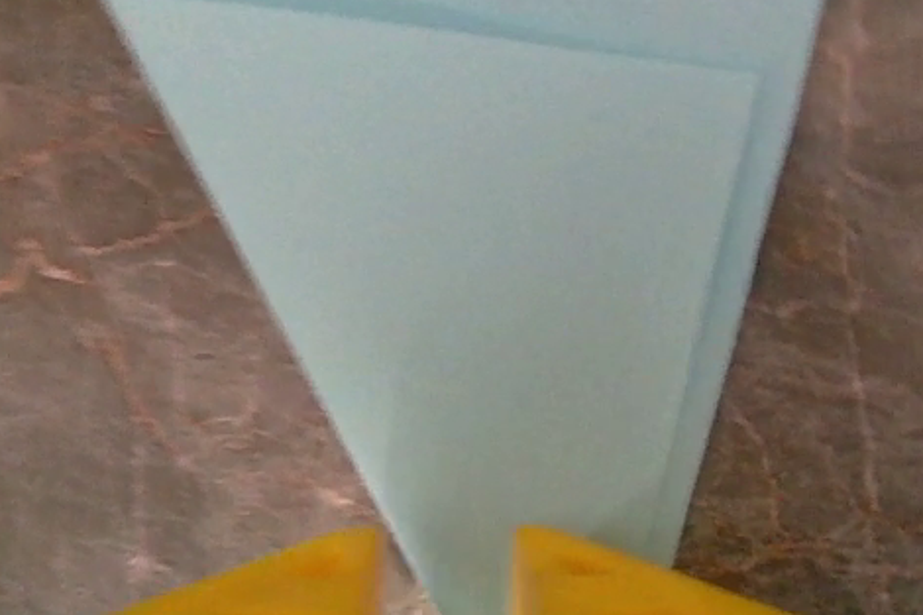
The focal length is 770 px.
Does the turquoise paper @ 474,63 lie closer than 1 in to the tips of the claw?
no

